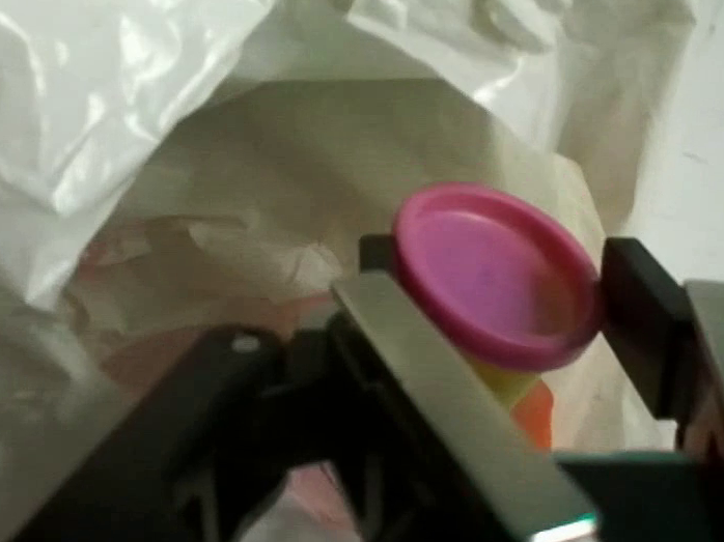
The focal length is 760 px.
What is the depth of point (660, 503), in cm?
8.7
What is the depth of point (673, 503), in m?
0.087
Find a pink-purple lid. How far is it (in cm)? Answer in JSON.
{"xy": [496, 269], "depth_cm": 16.3}
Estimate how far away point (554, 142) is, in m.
0.216
